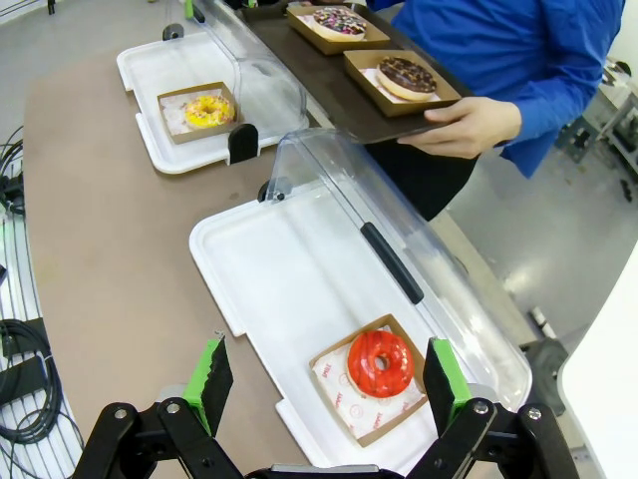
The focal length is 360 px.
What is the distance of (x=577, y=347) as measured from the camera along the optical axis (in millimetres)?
609

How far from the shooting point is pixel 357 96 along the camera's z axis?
0.46 m

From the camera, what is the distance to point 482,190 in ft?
6.94

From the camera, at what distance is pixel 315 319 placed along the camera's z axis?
0.50 metres

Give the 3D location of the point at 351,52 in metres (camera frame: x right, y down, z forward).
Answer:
(0.047, -0.286, 0.476)

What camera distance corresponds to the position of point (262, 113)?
687mm

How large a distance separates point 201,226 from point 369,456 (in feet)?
1.30

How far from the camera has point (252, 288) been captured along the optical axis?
0.50 meters

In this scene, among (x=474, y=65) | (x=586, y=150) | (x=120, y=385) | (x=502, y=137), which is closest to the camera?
(x=120, y=385)

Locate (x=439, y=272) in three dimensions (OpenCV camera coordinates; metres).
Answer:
(0.125, 0.027, 0.362)

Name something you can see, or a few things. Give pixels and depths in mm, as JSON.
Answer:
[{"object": "red donut", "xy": [381, 364], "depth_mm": 461}]

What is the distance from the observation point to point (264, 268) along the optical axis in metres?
0.52

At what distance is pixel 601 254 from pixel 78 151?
3.07 metres

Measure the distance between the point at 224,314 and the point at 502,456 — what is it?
1.345 feet

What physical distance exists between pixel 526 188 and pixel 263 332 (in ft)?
7.97

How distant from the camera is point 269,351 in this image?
1.514 ft

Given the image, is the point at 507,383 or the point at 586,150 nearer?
the point at 507,383
